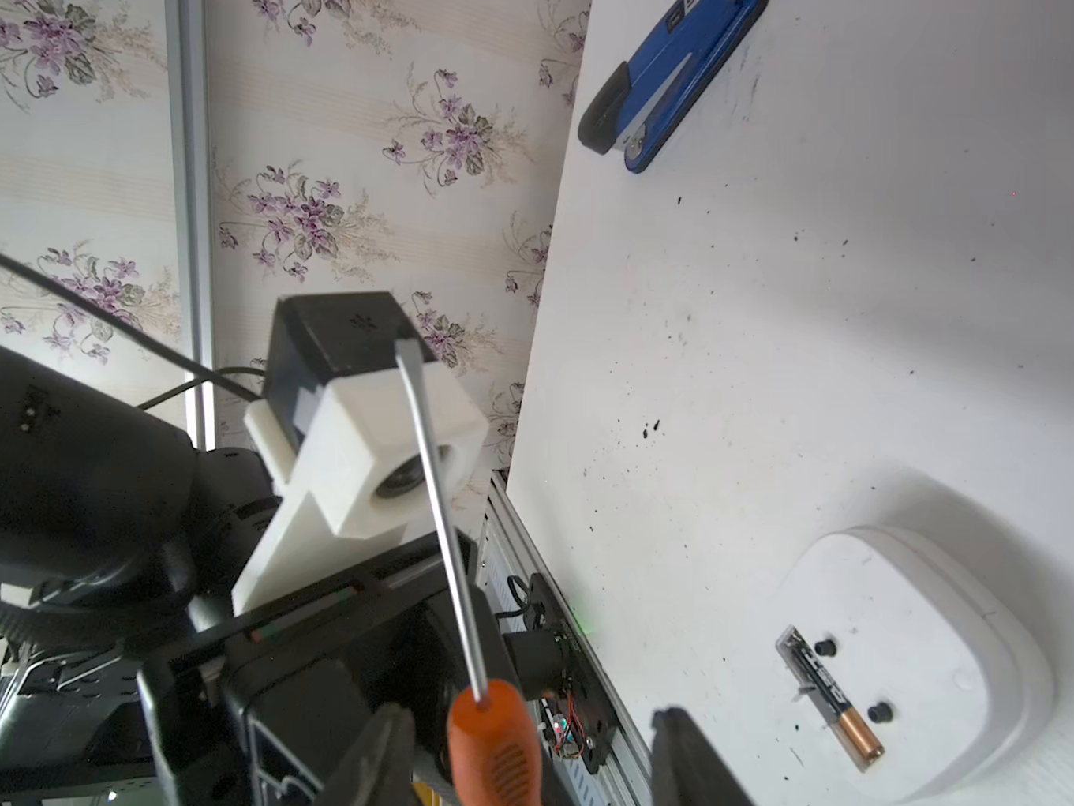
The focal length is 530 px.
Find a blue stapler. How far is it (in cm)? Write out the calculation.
Pixel: (678, 59)
Edge pixels: (647, 35), (710, 82)
Span in pixels = sqrt((710 - 647)^2 + (82 - 35)^2) = 79 px
True span ≈ 5.4 cm
Depth = focal length * true span / span in pixels = 530 * 5.4 / 79 = 36.2 cm
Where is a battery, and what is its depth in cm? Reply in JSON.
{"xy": [833, 700], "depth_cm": 23.6}
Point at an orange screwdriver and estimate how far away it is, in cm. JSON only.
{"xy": [507, 784], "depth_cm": 10.6}
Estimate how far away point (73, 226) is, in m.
0.54
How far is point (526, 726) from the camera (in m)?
0.11
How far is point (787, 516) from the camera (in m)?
0.30
